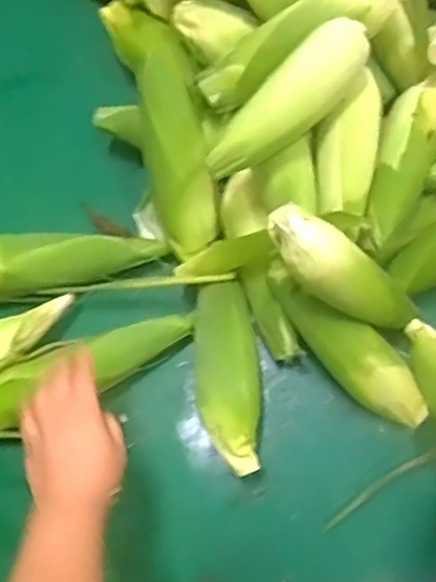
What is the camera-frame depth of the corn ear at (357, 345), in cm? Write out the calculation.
Edges: (269, 269), (423, 423)
Physical size parallel to the image plane ≈ 24.0 cm
Size in pixels = sqrt((423 - 269)^2 + (423 - 269)^2) = 218 px
Focal length ≈ 610 px
Distance = focal length * physical size / size in pixels = 610 * 24.0 / 218 = 67.2 cm
